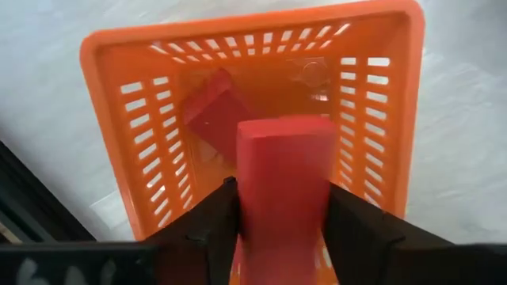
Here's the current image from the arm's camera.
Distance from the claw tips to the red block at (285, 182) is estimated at 3.2 centimetres.
